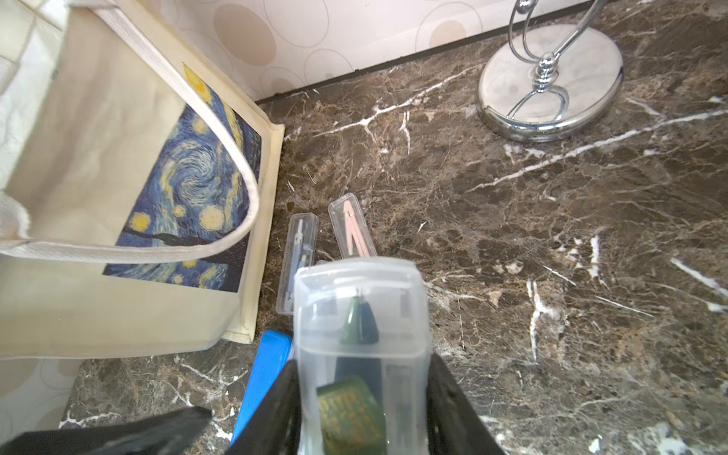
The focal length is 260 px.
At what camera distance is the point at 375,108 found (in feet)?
1.354

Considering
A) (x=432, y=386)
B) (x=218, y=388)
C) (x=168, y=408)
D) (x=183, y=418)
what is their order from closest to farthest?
(x=432, y=386) → (x=183, y=418) → (x=218, y=388) → (x=168, y=408)

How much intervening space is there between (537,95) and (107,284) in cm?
47.4

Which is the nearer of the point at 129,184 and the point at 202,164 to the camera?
the point at 129,184

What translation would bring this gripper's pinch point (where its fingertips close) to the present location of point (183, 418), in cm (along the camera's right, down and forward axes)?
(-8.6, 3.5, 2.7)

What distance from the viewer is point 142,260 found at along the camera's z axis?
203mm

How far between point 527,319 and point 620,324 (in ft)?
0.234

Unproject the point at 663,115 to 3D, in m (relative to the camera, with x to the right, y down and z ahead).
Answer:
(0.308, -0.105, 0.260)

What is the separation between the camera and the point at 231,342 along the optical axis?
15.40 inches

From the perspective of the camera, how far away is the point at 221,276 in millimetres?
320

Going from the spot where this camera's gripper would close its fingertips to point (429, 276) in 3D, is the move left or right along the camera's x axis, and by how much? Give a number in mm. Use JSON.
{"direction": "right", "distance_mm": 79}

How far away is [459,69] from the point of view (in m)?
0.372

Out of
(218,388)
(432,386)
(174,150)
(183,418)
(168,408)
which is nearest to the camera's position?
(432,386)

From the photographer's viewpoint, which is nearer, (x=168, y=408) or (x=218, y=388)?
(x=218, y=388)

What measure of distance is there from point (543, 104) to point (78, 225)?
45.5cm

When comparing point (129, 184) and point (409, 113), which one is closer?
point (129, 184)

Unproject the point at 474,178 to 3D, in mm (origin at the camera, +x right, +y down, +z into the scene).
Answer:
(140, -56, 317)

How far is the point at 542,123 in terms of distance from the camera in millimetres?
286

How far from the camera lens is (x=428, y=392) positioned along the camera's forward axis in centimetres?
7.9

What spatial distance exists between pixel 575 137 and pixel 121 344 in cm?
50.1

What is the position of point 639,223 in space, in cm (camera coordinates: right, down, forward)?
(26.4, -0.2, 24.3)

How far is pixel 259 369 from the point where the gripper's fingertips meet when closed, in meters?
0.308

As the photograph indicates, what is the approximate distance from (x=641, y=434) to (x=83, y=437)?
0.368 m

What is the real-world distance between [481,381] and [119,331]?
0.346 m

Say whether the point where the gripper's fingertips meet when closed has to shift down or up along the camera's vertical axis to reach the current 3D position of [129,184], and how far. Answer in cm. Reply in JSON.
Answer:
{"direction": "up", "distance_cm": 8.5}

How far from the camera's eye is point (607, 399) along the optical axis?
21.8 cm

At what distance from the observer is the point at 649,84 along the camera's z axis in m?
0.272
